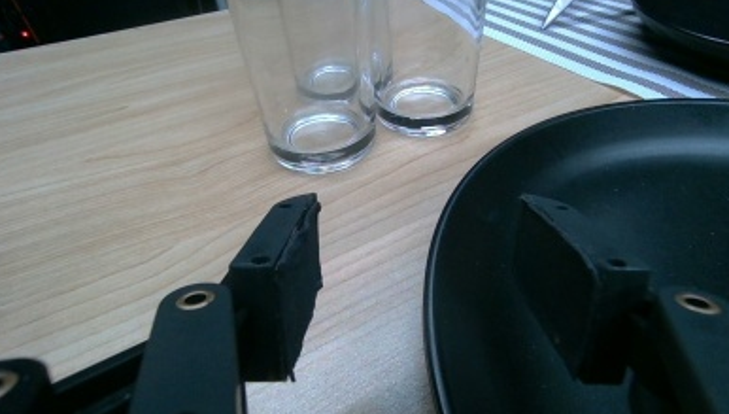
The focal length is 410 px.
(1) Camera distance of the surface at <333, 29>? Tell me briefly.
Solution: 16.3cm from the camera.
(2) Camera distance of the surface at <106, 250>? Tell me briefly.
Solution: 17.8cm from the camera.
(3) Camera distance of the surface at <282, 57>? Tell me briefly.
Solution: 16.8cm from the camera.
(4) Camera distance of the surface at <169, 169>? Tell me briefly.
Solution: 22.0cm from the camera.
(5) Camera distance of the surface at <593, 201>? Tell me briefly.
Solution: 15.9cm from the camera.
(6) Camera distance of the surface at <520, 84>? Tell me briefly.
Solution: 26.3cm from the camera.
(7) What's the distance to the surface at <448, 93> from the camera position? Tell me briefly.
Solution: That's 21.0cm.
